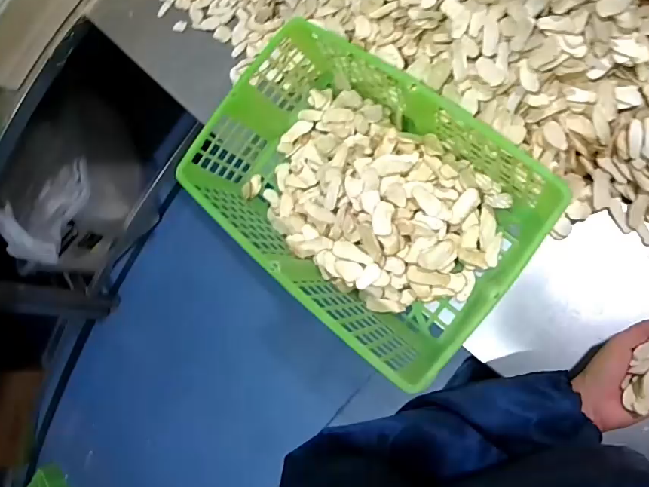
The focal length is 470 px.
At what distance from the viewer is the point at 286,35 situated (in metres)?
0.47

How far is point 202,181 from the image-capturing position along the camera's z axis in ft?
1.60

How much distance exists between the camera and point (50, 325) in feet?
4.65

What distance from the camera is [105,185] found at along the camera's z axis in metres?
1.29

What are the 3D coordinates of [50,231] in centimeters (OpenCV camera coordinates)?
(-74.0, -4.4, 108.0)

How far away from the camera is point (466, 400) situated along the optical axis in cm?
36.0

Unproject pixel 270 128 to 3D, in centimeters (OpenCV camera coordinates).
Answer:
(-6.7, -13.4, 53.4)

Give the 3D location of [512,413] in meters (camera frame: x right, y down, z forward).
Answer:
(0.145, 0.136, 0.330)

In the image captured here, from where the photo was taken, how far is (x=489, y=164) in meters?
0.43

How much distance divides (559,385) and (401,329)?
0.554 feet

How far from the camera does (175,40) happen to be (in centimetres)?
65.7

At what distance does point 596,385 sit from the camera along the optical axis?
32.9 cm

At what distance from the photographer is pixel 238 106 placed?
48.7 centimetres

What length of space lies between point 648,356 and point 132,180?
1.47 m
